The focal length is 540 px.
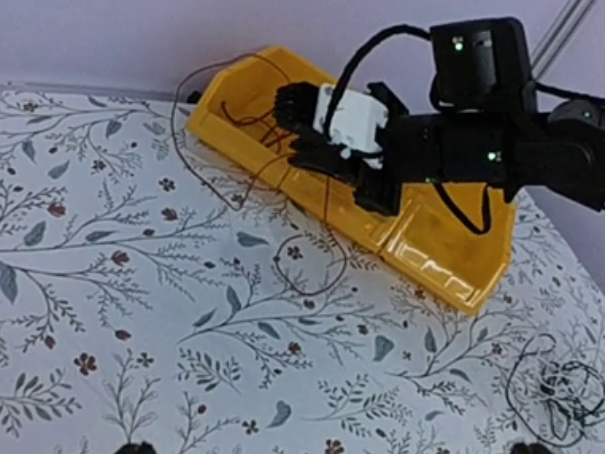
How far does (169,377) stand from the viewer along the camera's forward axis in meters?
0.388

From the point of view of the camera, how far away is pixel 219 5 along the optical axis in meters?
0.586

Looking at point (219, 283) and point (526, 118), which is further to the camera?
point (219, 283)

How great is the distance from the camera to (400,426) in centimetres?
43.8

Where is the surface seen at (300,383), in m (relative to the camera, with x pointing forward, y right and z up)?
(0.431, -0.002, -0.128)

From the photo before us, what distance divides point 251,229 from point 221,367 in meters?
0.160

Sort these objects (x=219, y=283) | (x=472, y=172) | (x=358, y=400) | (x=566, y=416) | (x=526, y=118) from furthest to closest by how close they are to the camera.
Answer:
(x=566, y=416) → (x=219, y=283) → (x=358, y=400) → (x=472, y=172) → (x=526, y=118)

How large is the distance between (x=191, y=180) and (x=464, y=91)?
29.2 cm

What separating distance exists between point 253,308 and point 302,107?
0.183 m

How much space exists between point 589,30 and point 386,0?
39.3cm

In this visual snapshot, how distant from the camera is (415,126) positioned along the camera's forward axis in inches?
16.22

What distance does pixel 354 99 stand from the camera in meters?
0.399

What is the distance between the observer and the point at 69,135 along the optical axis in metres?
0.509

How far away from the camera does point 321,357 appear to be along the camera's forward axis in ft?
1.498

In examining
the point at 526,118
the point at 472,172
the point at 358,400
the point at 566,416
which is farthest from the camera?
the point at 566,416

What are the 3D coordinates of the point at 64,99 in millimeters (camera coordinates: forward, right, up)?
(542, -261, 136)

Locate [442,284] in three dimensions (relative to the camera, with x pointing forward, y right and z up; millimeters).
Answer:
(536, 141, -60)

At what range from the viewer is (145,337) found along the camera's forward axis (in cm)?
40.1

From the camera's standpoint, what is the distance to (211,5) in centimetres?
58.2

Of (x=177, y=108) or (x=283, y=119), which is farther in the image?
(x=177, y=108)

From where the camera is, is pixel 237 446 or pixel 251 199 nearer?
pixel 237 446

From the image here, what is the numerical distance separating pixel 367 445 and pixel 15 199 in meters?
0.363

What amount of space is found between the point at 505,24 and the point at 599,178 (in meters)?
0.126
